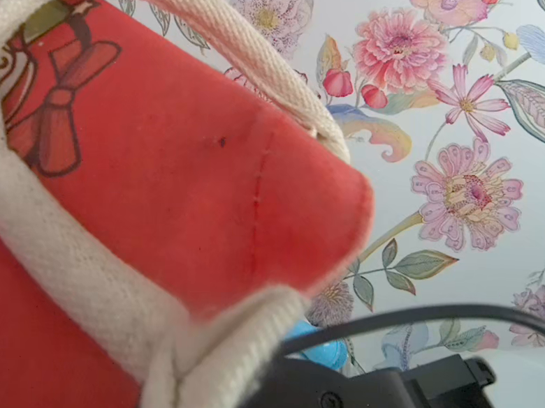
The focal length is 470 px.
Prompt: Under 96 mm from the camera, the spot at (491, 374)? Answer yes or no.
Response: No

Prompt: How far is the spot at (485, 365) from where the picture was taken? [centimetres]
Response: 23 cm

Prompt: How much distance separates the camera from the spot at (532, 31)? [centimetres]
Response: 66 cm

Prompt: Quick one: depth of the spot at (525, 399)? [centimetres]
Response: 24 cm

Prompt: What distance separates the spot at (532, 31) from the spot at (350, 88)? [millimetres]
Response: 229 mm

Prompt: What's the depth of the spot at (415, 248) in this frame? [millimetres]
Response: 777 mm

